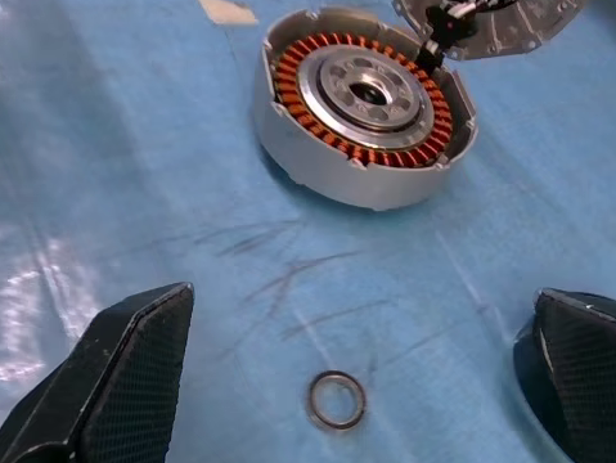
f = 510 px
In terms of distance to the camera, between point (470,21) and point (261,1) the larger belongs to point (261,1).
Measured point to point, point (205,392) and point (391,265) are 8.6 centimeters apart.
The range from the camera to point (243,394) is 15.4 centimeters.
In this photo, of point (457,82) and point (205,392), the one closer to the camera is point (205,392).
From the viewpoint of this photo, point (228,124) is 21.7 centimeters away.
Point (391,265) sits 19.7 centimeters from the camera.
